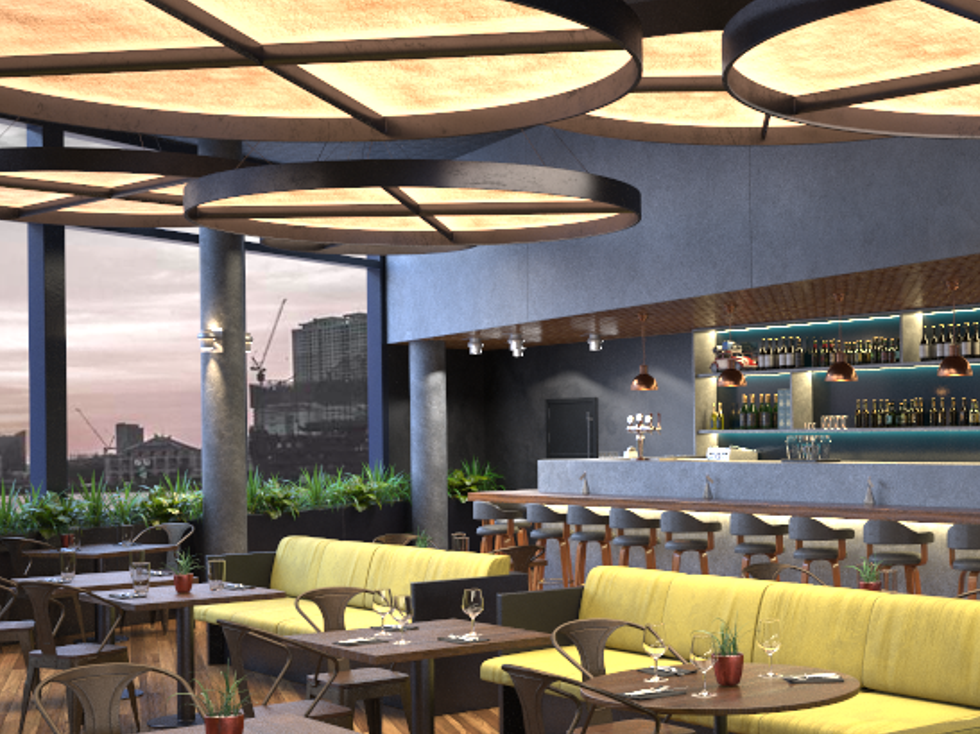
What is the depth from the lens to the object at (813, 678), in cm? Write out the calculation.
Opposite edges: (782, 679), (842, 676)
Real span across the view ≈ 22.1 cm
Span in pixels = sqrt((842 - 782)^2 + (679 - 676)^2) = 60 px
Focal length ≈ 1590 px
Distance = focal length * real span / span in pixels = 1590 * 22.1 / 60 = 585.6 cm
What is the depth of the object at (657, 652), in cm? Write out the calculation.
Opposite edges: (657, 635), (651, 679)
Real span across the view ≈ 16.4 cm
Span in pixels = sqrt((657 - 651)^2 + (679 - 635)^2) = 44 px
Distance = focal length * real span / span in pixels = 1590 * 16.4 / 44 = 592.6 cm
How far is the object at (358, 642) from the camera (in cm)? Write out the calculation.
Opposite edges: (333, 643), (390, 636)
Real span across the view ≈ 25.0 cm
Span in pixels = sqrt((390 - 333)^2 + (643 - 636)^2) = 57 px
Distance = focal length * real span / span in pixels = 1590 * 25.0 / 57 = 697.4 cm
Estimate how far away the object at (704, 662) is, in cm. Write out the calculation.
Opposite edges: (694, 630), (707, 694)
Real span across the view ≈ 22.6 cm
Span in pixels = sqrt((707 - 694)^2 + (694 - 630)^2) = 65 px
Distance = focal length * real span / span in pixels = 1590 * 22.6 / 65 = 552.8 cm
